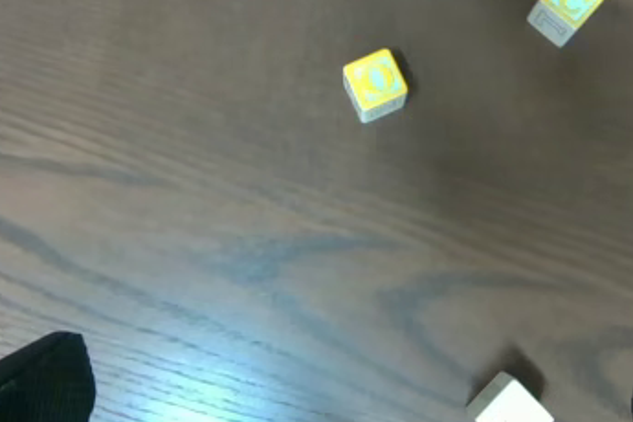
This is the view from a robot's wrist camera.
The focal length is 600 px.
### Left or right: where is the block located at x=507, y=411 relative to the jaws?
Pretty sure it's right.

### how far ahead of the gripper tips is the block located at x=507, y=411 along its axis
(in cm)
Roughly 15.0 cm ahead of the tips.

